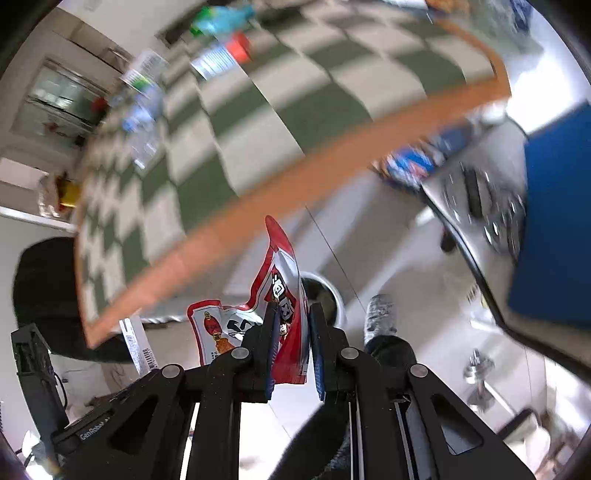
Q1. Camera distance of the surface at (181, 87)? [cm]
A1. 30.0 centimetres

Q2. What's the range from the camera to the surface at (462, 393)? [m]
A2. 0.624 metres

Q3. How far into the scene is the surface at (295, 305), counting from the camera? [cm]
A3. 11.4 centimetres

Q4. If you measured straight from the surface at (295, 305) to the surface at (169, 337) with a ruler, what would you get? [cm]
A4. 137.5 centimetres

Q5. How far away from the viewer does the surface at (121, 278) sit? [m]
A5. 0.270 metres

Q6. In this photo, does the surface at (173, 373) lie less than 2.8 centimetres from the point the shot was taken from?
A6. No

